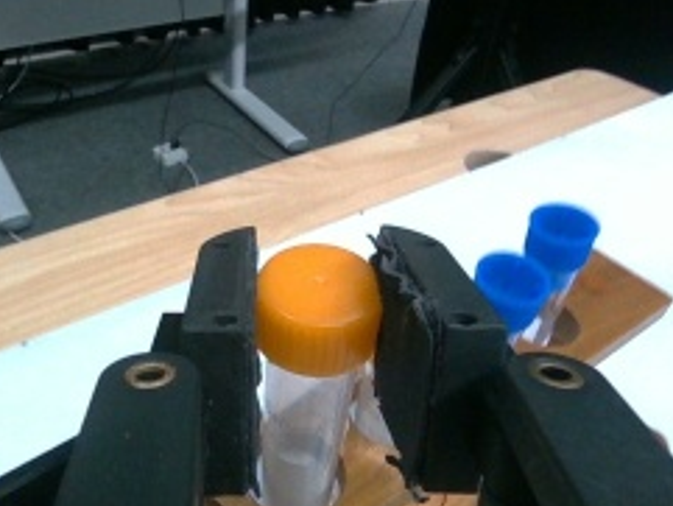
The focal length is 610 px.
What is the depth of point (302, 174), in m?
0.428
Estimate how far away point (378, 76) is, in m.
2.037
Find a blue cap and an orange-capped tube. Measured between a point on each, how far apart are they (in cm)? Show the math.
Blue cap: pixel (512, 280), depth ≈ 13.5 cm
Orange-capped tube: pixel (319, 311), depth ≈ 8.8 cm
Difference across the image ≈ 4.8 cm
Depth difference = 13.5 − 8.8 = 4.7 cm
Total distance = √(difference across the image² + depth difference²) = √(4.8² + 4.7²) = 6.7 cm
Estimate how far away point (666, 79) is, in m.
1.082
